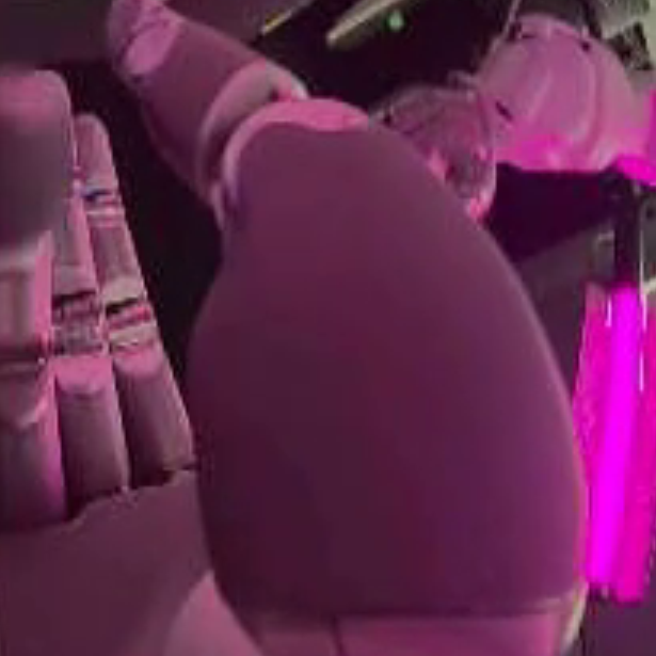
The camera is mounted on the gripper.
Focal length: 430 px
the spot at 539,273 camera depth: 2478 mm
the spot at 65,36 range from camera: 290 mm
the spot at 88,14 depth (from camera): 281 mm
the spot at 27,17 z distance from camera: 223 mm
the spot at 84,40 z distance from camera: 320 mm
the spot at 539,273 distance from the spot at 88,14: 2633 mm
